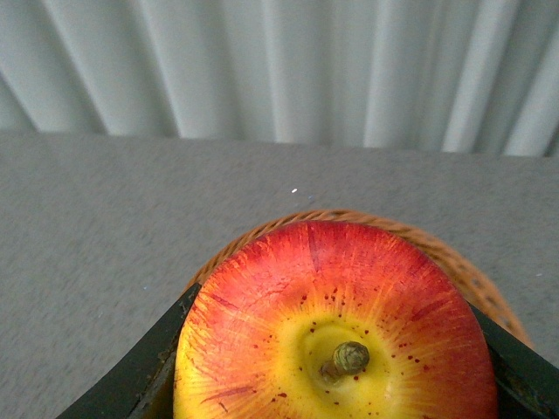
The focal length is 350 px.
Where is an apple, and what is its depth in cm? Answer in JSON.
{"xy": [328, 319], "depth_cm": 6.7}
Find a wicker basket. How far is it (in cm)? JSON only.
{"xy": [476, 287], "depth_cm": 24.7}
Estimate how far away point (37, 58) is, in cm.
55.1
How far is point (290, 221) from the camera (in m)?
0.31
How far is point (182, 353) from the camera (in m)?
0.07
